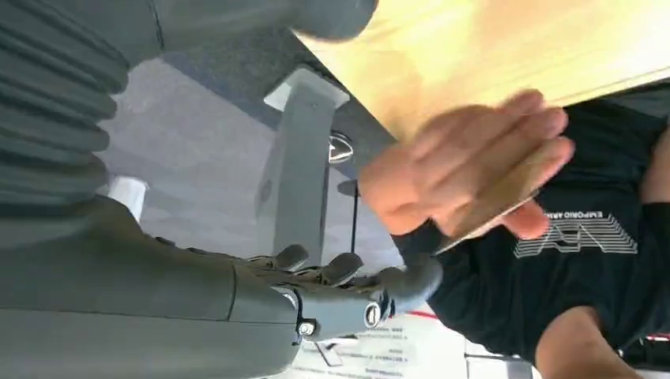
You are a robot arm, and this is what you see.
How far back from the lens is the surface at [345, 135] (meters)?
1.840
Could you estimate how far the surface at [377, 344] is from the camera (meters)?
4.390
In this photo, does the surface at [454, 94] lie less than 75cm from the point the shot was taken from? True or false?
true
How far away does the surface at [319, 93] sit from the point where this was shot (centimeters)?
147.4
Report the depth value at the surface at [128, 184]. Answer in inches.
101.5
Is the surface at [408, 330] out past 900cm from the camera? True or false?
false
